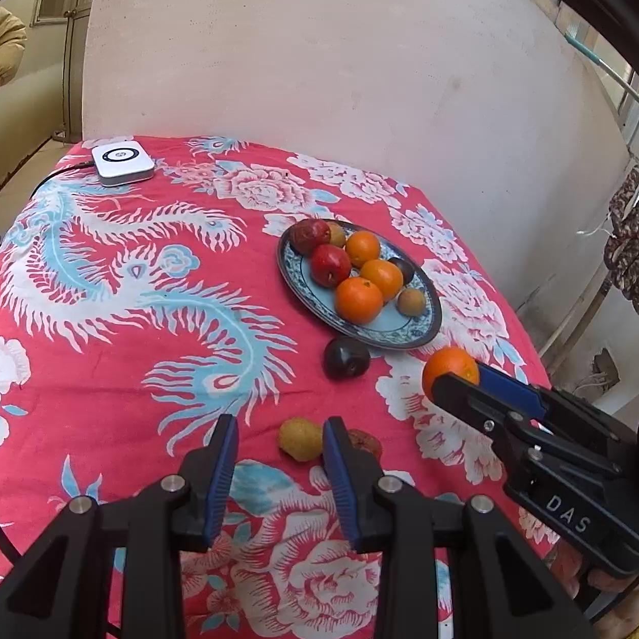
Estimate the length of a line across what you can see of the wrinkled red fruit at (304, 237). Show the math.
Actual size ≈ 3.3 cm
Endpoints: (291, 246), (327, 224)
Size in pixels = sqrt((327 - 291)^2 + (246 - 224)^2) = 42 px
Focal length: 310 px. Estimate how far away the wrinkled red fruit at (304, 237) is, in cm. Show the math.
Depth = focal length * actual size / size in pixels = 310 * 3.3 / 42 = 24.4 cm
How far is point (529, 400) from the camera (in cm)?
13.2
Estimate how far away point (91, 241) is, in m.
0.204
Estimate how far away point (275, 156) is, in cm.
37.0
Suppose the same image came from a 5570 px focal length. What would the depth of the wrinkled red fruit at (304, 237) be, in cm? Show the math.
Depth = focal length * actual size / size in pixels = 5570 * 3.3 / 42 = 437.6 cm
